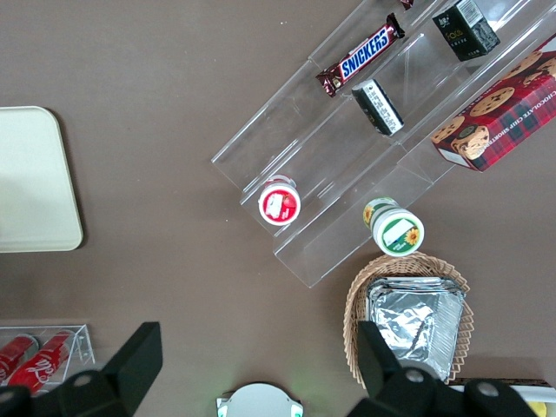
1. How far is the spot at (327, 310) from me, looking through this camera? Reply in plain English.
From the viewpoint of this photo, the spot at (327, 310) is 26.4 inches away.
2. Which of the spot at (290, 384) or the spot at (134, 225) is the shorter distance from the camera? Reply in plain English.
The spot at (290, 384) and the spot at (134, 225) differ in depth, and the closer of them is the spot at (134, 225).
3. Compare the depth of the spot at (368, 195) and the spot at (257, 337); which is closer to the camera? Reply in plain English.
In the depth comparison of the spot at (368, 195) and the spot at (257, 337), the closer one is the spot at (368, 195).
4. Tell me the distance from the viewpoint to the spot at (221, 257). Reply in plain English.
The spot at (221, 257) appears at a camera distance of 25.2 inches.
5. i need the depth for the spot at (230, 342)
Reply in plain English.
From the viewpoint of this photo, the spot at (230, 342) is 27.3 inches away.
